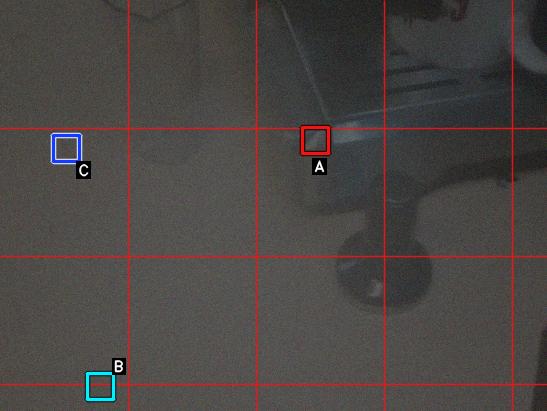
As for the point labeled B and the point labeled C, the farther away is the point labeled C.
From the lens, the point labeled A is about 0.470 m away.
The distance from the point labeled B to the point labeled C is 0.169 m.
